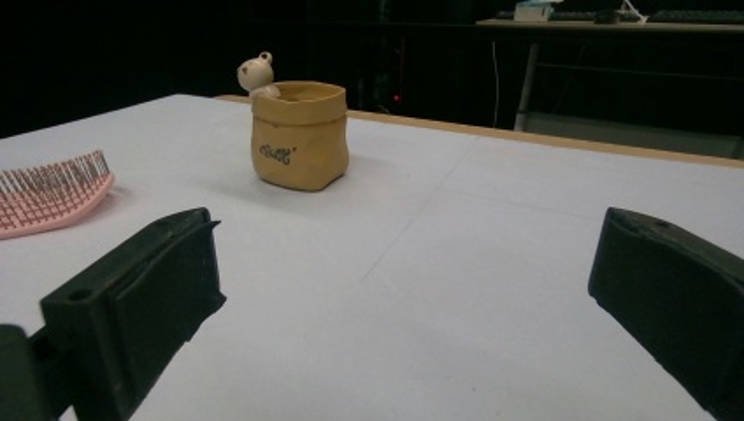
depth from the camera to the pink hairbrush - 11.6 inches
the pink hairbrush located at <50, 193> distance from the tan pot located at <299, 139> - 7.8 inches
